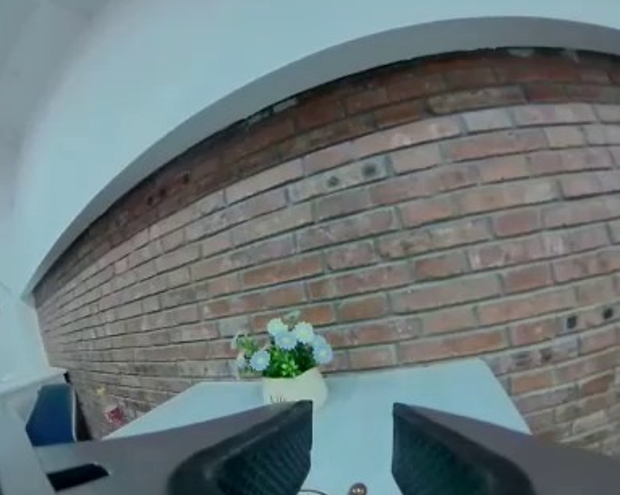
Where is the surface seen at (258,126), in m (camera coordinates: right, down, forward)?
(-0.142, -0.322, 0.641)

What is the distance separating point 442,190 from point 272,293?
17.92 inches

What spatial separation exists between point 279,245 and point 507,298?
0.53 meters

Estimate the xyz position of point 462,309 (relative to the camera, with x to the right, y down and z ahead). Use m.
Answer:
(0.310, 0.121, 0.426)

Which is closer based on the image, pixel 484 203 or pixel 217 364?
pixel 484 203

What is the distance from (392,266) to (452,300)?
0.14 metres

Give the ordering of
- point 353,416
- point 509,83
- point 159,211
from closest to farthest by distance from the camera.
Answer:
1. point 353,416
2. point 509,83
3. point 159,211

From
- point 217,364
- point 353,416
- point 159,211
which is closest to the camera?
point 353,416

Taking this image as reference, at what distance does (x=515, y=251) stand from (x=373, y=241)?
302 mm

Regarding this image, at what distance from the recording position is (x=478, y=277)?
41.9 cm

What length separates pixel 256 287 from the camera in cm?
61.8

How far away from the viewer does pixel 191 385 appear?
0.71m

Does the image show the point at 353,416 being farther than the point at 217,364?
No

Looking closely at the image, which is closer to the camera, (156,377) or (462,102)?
(462,102)

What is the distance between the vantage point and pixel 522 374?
35.7cm

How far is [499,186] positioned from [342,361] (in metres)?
0.52

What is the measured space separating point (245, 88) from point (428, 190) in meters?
0.45

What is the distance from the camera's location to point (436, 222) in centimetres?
46.0

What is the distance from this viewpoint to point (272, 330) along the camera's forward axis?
0.42 metres

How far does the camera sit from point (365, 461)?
233 millimetres

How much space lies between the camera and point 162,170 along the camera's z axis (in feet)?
2.58

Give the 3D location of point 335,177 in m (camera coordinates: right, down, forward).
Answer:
(0.056, -0.160, 0.550)

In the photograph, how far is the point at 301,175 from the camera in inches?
22.96
